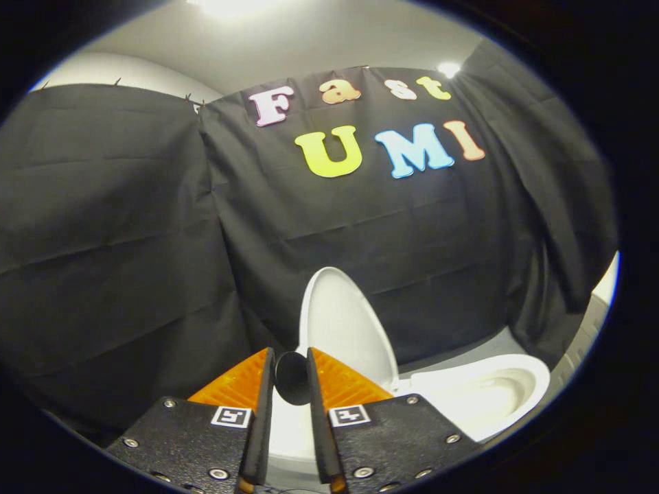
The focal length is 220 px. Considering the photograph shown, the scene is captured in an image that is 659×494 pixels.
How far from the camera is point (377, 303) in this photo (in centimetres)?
108.4

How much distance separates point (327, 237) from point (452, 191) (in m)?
0.75

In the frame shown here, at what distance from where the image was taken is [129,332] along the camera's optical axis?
43.6 cm

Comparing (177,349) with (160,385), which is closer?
(160,385)

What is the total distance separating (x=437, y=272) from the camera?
3.498 ft

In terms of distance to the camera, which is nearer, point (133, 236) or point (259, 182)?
point (133, 236)

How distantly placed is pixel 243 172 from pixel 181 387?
3.817 feet

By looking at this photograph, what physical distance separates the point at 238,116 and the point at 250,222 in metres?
0.79

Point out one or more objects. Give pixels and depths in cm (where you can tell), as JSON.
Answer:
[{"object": "dark round knob", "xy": [292, 379]}, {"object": "black cloth wall", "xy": [123, 240], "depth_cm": 51.3}]

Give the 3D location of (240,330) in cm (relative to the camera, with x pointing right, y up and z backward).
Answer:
(-39.4, -43.7, -90.0)

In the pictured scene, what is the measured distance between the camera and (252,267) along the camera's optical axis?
3.432ft

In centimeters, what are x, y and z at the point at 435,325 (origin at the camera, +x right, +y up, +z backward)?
(59.8, -47.5, -106.8)

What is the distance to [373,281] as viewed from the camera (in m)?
1.08

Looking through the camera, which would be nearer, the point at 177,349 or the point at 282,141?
the point at 177,349

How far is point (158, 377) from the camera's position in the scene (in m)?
0.45

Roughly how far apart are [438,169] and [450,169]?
8.5cm

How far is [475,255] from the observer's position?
105.4cm

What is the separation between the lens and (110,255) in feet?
1.48
